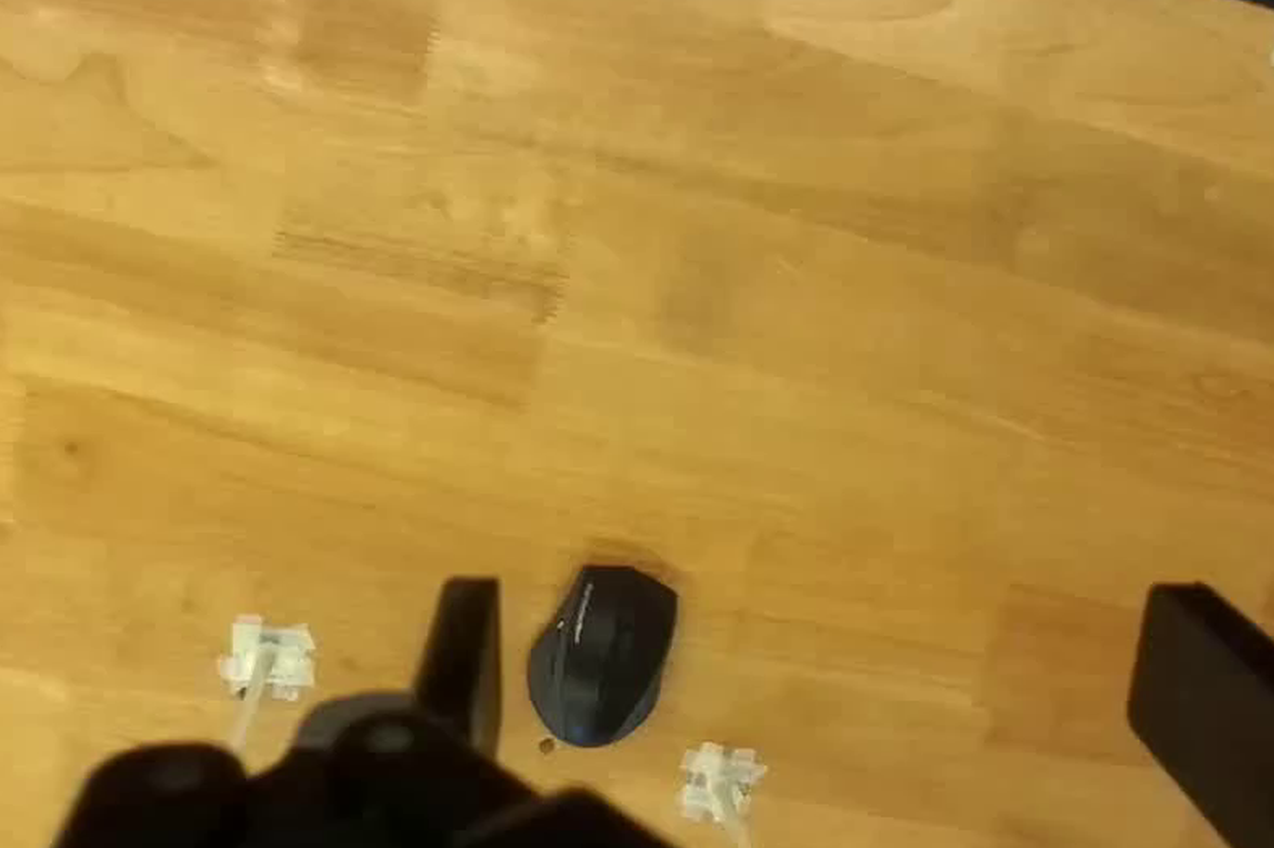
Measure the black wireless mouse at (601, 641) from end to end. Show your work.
Actual size: about 9.9 cm
Edge pixels: (578, 744), (618, 567)
Size in the image = sqrt((618 - 578)^2 + (744 - 567)^2) = 181 px
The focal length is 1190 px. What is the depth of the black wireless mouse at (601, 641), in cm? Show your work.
Distance = focal length * actual size / size in the image = 1190 * 9.9 / 181 = 65.1 cm
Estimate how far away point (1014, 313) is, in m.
0.60
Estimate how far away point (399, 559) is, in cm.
60.2
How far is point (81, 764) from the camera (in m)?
0.62
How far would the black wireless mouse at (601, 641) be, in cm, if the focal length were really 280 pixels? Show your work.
Distance = focal length * actual size / size in the image = 280 * 9.9 / 181 = 15.3 cm
